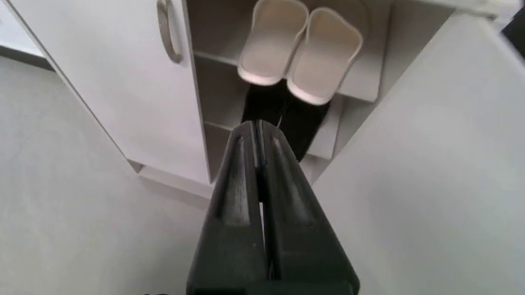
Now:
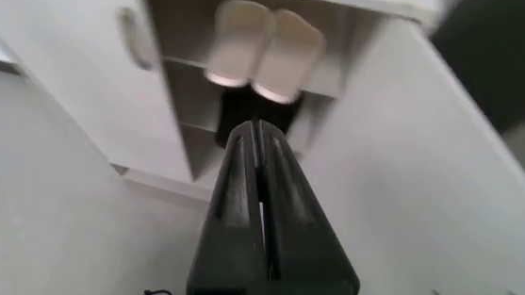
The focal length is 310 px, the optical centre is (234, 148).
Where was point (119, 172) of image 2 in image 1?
[135, 169]
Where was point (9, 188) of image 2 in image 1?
[26, 180]
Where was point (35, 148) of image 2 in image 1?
[53, 141]
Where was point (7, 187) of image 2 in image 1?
[23, 178]
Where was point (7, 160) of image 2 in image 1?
[25, 152]
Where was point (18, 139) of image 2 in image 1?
[37, 132]
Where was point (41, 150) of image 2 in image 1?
[59, 143]
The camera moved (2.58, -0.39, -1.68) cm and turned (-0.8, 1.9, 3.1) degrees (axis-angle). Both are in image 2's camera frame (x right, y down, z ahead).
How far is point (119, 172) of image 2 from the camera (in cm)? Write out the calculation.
In image 1: (135, 169)
Lens distortion: small
Without the rotation = (135, 169) rotated by (0.8, -1.9, -3.1) degrees = (125, 171)
Parallax in x = 125 − 119 = 6 px, too small to triangulate
Depth ≈ 104.8 cm
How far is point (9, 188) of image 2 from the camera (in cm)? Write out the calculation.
In image 1: (26, 180)
Lens distortion: small
Without the rotation = (26, 180) rotated by (0.8, -1.9, -3.1) degrees = (13, 188)
Parallax in x = 13 − 9 = 4 px, too small to triangulate
Depth ≈ 104.4 cm
